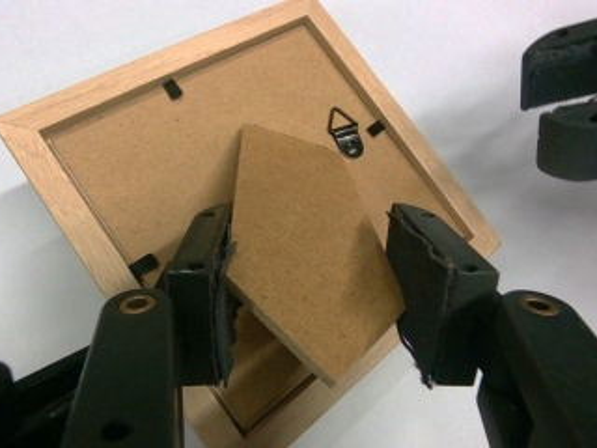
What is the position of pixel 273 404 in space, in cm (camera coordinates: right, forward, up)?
(-0.7, 10.6, -4.7)

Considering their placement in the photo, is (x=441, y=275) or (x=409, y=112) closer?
(x=441, y=275)

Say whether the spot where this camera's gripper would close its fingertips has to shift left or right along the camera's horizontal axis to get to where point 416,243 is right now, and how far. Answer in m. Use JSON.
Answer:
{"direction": "right", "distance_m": 0.019}

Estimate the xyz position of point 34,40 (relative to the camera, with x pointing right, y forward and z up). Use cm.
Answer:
(-13.3, 19.3, 9.3)

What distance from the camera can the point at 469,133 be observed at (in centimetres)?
21.0

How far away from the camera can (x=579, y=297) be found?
17.6 cm

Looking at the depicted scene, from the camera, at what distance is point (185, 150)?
109mm

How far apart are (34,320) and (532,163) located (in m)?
0.230

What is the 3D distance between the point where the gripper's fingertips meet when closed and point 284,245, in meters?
0.028

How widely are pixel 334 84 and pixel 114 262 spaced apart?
0.094 m

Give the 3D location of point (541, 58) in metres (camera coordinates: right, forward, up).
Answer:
(0.068, 0.116, 0.046)

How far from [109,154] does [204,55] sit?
0.041 metres

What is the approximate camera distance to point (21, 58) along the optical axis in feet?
0.613

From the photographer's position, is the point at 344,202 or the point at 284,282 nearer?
the point at 284,282

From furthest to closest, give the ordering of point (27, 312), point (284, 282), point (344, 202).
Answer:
point (27, 312) → point (344, 202) → point (284, 282)

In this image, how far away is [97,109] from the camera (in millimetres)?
101

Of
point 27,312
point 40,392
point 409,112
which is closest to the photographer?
point 40,392

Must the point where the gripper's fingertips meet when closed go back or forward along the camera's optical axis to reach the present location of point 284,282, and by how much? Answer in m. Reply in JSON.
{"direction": "back", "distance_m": 0.033}

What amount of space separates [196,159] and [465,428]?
128 millimetres

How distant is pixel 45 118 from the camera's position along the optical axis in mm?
95

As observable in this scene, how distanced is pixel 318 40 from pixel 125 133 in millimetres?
78

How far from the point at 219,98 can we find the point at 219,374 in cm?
8.1

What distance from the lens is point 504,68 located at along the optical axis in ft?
0.783

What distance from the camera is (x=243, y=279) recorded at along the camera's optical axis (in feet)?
0.255

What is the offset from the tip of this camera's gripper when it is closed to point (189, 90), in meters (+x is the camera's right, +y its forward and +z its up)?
(-0.036, 0.003, 0.045)

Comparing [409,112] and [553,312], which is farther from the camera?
[409,112]

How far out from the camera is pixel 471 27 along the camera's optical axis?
0.252 meters
